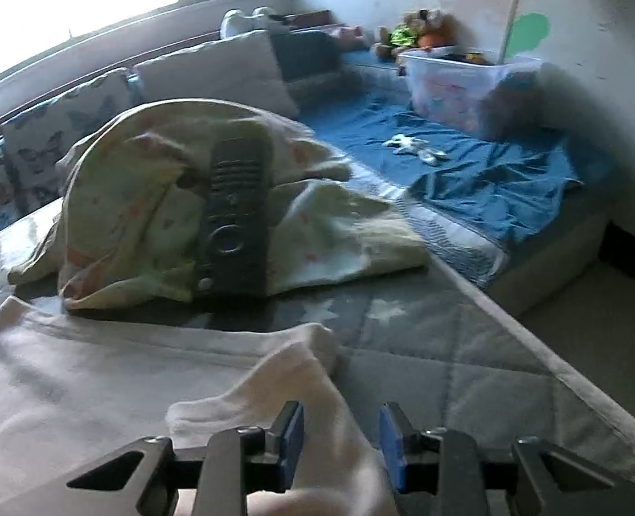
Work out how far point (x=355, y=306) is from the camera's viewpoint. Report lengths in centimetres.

Its depth is about 23.9 cm.

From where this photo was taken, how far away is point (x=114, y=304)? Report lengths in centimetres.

About 26.3 cm from the camera.

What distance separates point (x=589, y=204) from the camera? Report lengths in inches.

36.9 in.

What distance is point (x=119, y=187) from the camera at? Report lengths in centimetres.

I'd say 29.9 cm.

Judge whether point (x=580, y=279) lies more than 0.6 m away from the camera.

yes

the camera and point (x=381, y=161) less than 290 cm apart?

yes

